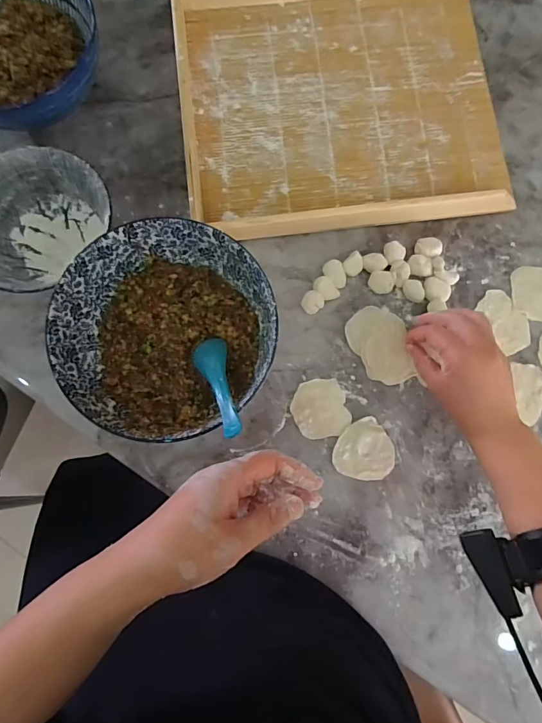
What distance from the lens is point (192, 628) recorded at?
1.173 feet

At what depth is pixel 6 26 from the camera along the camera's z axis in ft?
1.46

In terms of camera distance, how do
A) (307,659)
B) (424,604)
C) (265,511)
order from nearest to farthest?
(265,511), (307,659), (424,604)

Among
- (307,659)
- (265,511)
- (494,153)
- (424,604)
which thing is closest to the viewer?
(265,511)

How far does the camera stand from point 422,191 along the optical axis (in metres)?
0.50

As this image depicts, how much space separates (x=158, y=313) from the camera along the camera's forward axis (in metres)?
0.44

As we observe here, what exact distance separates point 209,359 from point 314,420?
147 millimetres

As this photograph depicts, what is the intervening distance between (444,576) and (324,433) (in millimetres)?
203

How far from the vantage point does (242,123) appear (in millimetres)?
510

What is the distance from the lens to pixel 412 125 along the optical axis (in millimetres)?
510

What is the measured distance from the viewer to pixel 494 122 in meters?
0.51

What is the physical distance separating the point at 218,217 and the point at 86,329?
203 millimetres

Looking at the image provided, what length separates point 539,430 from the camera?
47.7 centimetres

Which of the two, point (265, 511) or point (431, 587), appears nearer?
point (265, 511)

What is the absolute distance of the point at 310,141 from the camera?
506 mm

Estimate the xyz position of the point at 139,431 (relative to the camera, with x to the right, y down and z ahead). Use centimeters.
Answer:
(-12.2, 6.4, 38.5)

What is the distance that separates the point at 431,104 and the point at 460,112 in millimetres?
39

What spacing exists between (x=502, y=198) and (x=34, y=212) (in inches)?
21.37

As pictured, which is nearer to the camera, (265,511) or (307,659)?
(265,511)

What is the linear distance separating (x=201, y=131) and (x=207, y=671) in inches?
22.19

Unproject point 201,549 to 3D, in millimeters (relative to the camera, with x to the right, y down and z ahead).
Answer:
(-43, 117, 261)

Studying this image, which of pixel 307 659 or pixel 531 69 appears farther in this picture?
pixel 531 69

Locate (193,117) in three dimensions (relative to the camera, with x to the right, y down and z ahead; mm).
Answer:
(-97, -307, 509)
